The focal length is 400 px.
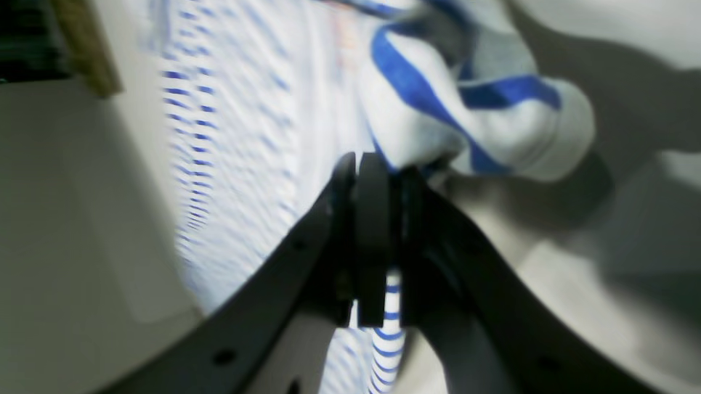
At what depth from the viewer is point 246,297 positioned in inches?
2.77

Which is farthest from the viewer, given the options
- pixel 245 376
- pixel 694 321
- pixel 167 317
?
pixel 167 317

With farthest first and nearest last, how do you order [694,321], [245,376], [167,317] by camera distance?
[167,317] → [694,321] → [245,376]

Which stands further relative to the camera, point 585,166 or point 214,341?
point 585,166

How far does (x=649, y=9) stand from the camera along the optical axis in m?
0.100

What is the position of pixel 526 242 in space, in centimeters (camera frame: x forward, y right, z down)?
(15.0, 6.9, 1.8)

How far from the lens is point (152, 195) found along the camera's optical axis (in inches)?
29.07

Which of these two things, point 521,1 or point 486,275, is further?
point 521,1

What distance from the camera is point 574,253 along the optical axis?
13.5cm

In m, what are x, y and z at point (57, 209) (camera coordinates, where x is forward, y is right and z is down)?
(0.782, -0.540, 0.025)

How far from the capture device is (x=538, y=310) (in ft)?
0.211

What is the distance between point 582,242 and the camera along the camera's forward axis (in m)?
0.132

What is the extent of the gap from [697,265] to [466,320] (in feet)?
0.290

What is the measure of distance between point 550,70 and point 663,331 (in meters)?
0.092

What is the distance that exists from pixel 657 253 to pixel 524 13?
86mm

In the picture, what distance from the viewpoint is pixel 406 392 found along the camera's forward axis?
0.826 feet

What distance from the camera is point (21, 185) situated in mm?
782

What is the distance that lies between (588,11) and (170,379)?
13.4cm

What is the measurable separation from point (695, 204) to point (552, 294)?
59 millimetres

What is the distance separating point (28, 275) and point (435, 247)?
85.8 centimetres

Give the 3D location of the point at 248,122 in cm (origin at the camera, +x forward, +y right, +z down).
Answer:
(29.4, -7.2, -5.2)

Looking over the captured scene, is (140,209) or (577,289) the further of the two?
(140,209)

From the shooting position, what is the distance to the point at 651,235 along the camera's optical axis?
113 millimetres
